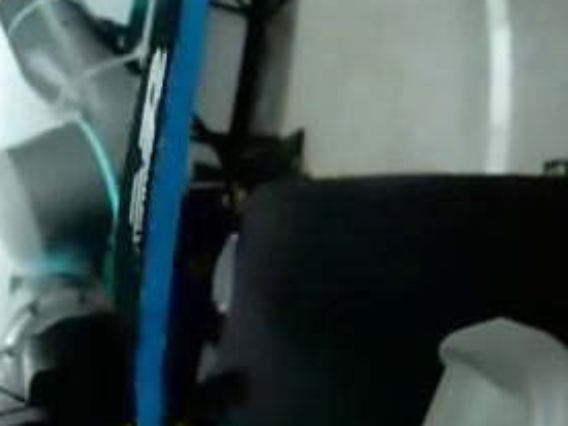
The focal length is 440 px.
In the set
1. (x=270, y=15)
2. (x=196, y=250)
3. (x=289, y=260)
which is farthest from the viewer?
(x=270, y=15)

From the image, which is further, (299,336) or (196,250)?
(196,250)

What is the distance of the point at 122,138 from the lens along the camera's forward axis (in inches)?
12.33

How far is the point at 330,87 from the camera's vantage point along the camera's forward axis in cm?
219.3

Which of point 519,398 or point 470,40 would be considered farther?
point 470,40

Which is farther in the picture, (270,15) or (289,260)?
(270,15)

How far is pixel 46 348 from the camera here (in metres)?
0.201

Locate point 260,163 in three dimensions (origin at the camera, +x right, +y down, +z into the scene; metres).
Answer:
(-0.148, -0.320, 2.835)

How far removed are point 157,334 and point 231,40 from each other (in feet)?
11.026

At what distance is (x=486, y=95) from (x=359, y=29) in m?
0.948

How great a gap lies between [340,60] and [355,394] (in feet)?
6.486

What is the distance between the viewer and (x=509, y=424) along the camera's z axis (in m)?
0.173

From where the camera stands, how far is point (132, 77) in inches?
13.77

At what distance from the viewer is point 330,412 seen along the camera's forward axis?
438 mm

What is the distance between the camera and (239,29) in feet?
10.376

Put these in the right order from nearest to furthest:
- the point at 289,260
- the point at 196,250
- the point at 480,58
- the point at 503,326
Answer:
the point at 503,326, the point at 289,260, the point at 480,58, the point at 196,250

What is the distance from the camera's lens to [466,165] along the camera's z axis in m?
1.314

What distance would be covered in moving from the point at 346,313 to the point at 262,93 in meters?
2.711

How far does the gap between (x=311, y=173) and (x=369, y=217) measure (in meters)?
1.766

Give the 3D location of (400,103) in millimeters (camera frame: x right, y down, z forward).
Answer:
(485, -435, 1682)

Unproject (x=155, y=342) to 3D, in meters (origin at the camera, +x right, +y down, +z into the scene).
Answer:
(-0.024, 0.025, 0.078)

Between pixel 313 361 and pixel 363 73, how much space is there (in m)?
1.698

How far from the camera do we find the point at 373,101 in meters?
1.841
